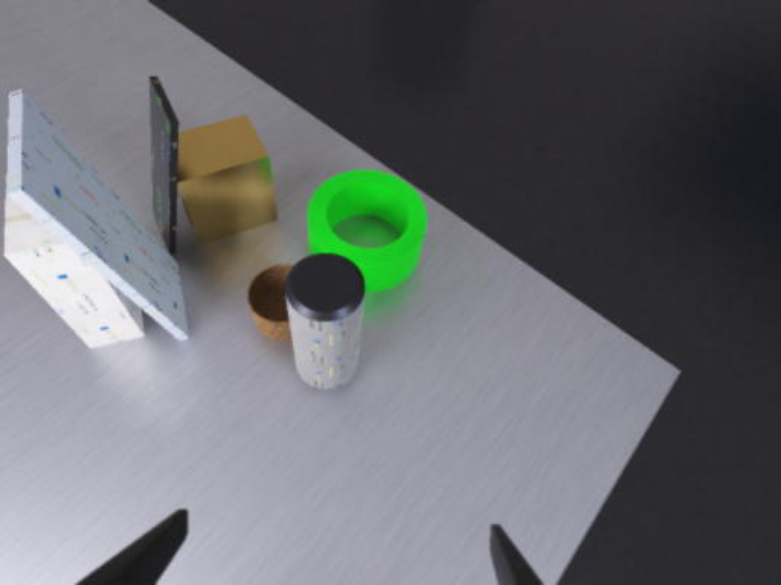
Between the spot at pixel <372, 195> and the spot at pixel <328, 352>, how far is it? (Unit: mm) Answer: Around 200 mm
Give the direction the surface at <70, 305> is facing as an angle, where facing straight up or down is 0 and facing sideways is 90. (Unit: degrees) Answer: Around 90°
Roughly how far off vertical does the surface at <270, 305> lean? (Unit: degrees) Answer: Around 89°
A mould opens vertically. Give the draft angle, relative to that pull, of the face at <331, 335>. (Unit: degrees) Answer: Around 0°
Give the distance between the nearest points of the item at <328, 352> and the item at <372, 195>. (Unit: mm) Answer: Around 49 mm
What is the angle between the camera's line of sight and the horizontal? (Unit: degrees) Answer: Around 59°
